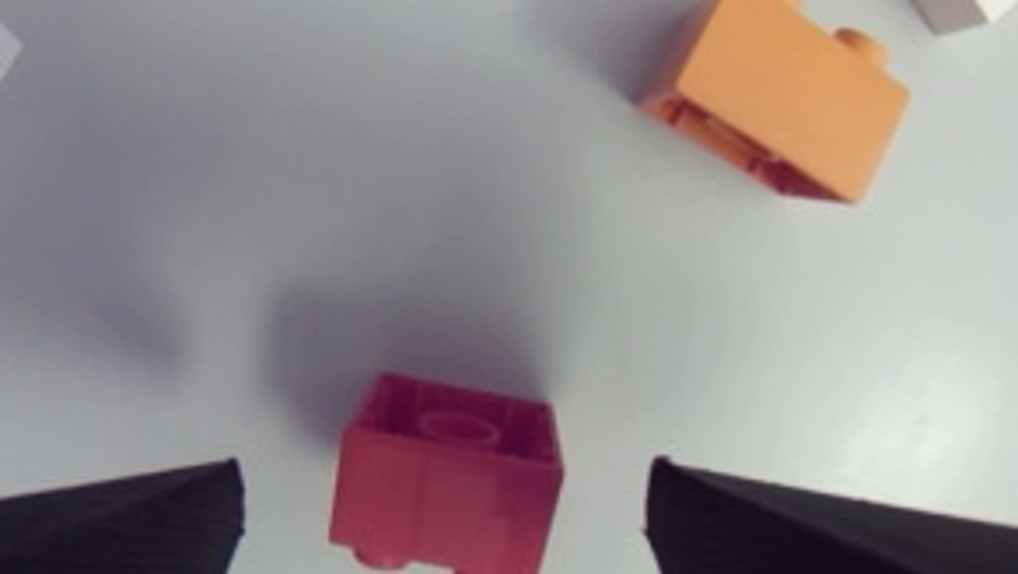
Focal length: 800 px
Does the width of the small red brick at (x=449, y=474) exceed 6 cm? Answer: no
How far do you reckon the small red brick at (x=449, y=474) is from the orange brick at (x=788, y=82)? Round it. Answer: approximately 7 cm
